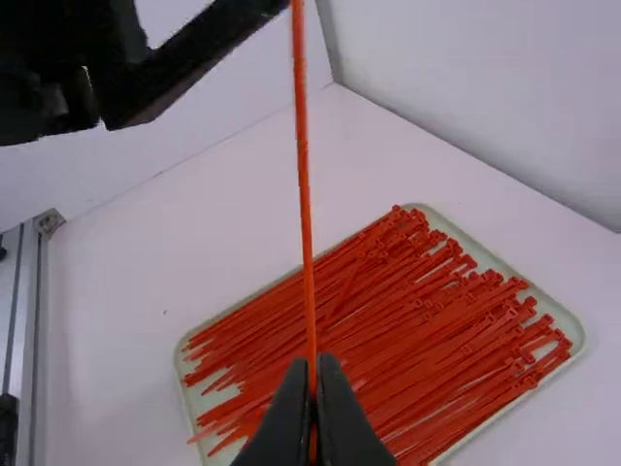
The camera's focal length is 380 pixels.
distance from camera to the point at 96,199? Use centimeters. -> Its depth is about 72.8 centimeters.
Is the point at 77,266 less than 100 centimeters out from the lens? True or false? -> true
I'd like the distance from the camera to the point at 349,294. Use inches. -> It's roughly 17.7 inches from the lens.
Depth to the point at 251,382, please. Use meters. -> Around 0.407 meters.
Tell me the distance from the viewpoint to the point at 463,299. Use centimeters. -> Close to 40.6 centimeters.
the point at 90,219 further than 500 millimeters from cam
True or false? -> true
